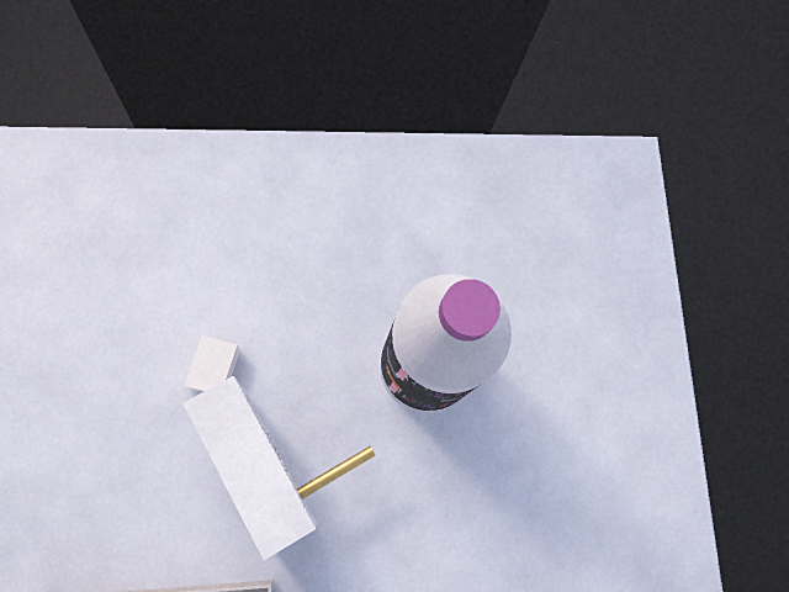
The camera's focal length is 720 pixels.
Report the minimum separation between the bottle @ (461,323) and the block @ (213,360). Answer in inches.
4.0in
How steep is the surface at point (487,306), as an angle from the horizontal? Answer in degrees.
0°
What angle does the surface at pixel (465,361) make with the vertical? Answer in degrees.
31°
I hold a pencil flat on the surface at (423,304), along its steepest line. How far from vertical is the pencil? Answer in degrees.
32°
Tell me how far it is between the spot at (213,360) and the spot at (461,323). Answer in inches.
8.4in
